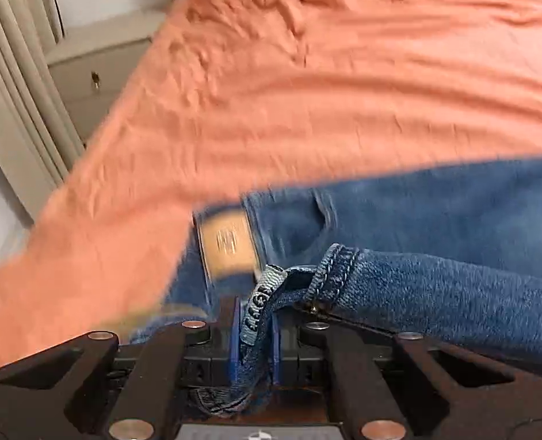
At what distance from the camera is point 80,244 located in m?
0.408

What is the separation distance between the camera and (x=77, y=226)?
1.417 ft

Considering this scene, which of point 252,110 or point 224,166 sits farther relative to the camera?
point 252,110

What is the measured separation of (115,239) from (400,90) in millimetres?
417

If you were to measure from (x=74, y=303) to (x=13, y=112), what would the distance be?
98.8cm

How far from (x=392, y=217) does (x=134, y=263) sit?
0.814 ft

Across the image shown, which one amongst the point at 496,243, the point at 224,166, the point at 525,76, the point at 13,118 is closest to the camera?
the point at 496,243

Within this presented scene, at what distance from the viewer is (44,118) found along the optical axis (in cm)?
122.6

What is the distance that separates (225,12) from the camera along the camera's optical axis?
953 mm

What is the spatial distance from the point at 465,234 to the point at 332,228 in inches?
5.00

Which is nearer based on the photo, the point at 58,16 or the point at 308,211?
the point at 308,211

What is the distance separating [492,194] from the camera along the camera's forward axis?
40.9 centimetres

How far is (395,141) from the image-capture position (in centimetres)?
49.1

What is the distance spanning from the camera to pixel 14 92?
1077 millimetres

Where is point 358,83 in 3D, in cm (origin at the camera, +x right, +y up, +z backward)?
(12.5, 19.1, -57.6)

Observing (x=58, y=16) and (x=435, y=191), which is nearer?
(x=435, y=191)

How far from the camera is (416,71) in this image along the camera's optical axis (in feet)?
1.968

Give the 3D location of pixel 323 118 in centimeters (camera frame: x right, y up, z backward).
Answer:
(6.6, 12.7, -52.7)

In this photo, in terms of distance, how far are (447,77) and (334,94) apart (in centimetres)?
18.2

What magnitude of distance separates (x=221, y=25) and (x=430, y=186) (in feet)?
2.268

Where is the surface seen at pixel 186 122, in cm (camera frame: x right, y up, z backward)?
(-11.4, 13.2, -56.2)

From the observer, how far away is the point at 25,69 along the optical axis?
1124 millimetres

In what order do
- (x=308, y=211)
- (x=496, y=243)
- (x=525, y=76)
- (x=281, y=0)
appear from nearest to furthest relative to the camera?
(x=496, y=243), (x=308, y=211), (x=525, y=76), (x=281, y=0)
